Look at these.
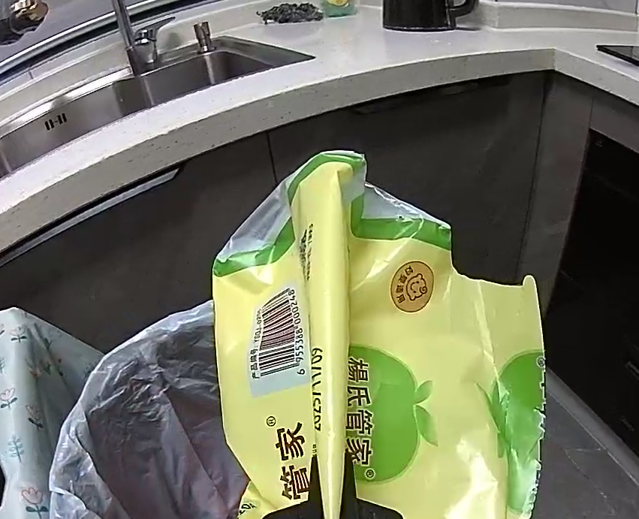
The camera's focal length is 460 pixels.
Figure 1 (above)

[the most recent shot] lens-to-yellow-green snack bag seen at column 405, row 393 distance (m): 0.134
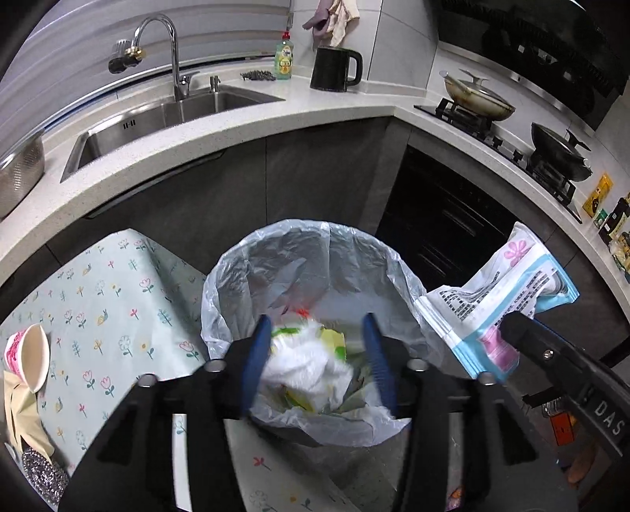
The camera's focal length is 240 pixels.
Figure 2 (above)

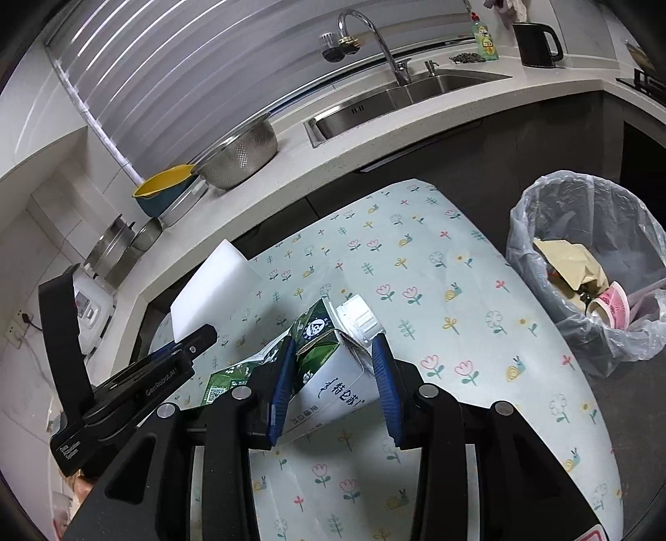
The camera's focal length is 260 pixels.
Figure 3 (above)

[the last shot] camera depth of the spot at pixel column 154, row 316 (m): 0.566
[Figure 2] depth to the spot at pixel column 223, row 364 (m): 0.076
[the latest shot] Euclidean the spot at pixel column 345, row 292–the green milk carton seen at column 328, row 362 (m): 0.198
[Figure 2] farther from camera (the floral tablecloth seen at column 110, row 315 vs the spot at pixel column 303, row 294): spot at pixel column 303, row 294
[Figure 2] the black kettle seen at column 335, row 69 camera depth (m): 0.623
